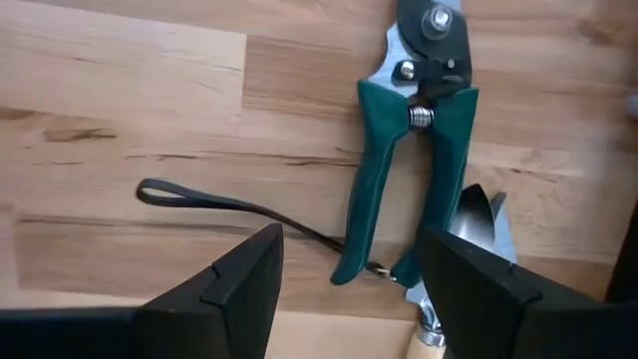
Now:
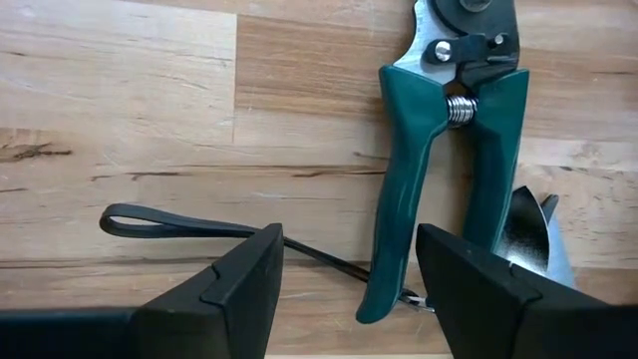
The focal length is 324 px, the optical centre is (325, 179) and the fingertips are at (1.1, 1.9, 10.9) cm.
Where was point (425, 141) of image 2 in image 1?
[388, 142]
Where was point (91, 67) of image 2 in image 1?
[131, 71]
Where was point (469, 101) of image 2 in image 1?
[428, 111]
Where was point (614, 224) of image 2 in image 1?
[557, 221]
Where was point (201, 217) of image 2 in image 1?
[213, 193]
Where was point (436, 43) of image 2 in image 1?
[402, 63]
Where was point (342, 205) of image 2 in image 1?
[323, 190]
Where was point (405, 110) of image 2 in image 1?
[374, 116]
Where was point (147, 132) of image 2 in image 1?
[172, 123]
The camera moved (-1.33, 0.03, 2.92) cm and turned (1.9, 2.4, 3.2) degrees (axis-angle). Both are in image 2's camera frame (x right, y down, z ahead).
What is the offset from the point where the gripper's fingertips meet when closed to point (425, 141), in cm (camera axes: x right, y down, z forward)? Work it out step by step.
Same point in image 1: (388, 142)
Lens distortion: small
Without the rotation = (388, 142) rotated by (-1.9, -2.4, -3.2) degrees = (372, 150)
Shift in x = 372 - 425 = -53 px
Pixels from centre = 372 - 325 = 47 px
Depth = (focal length * move right - pixels from centre * move ahead) / shift = (324 * (-1.33) - 47 * 2.92) / (-53) = (-430.92 - 137.24) / (-53) = -568.16 / (-53) = 10.7 cm
Right of the camera = (x - centre x) * depth / focal length = (425 - 325) * 10.7 / 324 = 3.3 cm
Down from the camera = (y - centre y) * depth / focal length = (141 - 179) * 10.7 / 324 = -1.3 cm
From the fingertips = (right, down, depth) - fingertips = (3.3, -1.3, 10.7) - (1.1, 1.9, 10.9) = (2.2, -3.2, -0.2) cm
Would closing now pinch that exact spot? no
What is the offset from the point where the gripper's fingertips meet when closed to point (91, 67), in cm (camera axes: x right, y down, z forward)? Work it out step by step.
Same point in image 1: (131, 71)
Lens distortion: small
Without the rotation = (131, 71) rotated by (-1.9, -2.4, -3.2) degrees = (109, 92)
Shift in y = 92 - 67 = 25 px
Pixels from centre = 92 - 179 = -87 px
Depth = (focal length * move down - pixels from centre * move ahead) / shift = (324 * 0.03 - (-87) * 2.92) / 25 = (9.72 - (-254.04)) / 25 = 263.76 / 25 = 10.6 cm
Right of the camera = (x - centre x) * depth / focal length = (91 - 325) * 10.6 / 324 = -7.7 cm
Down from the camera = (y - centre y) * depth / focal length = (67 - 179) * 10.6 / 324 = -3.7 cm
From the fingertips = (right, down, depth) - fingertips = (-7.7, -3.7, 10.6) - (1.1, 1.9, 10.9) = (-8.8, -5.6, -0.3) cm
Would closing now pinch that exact spot? no
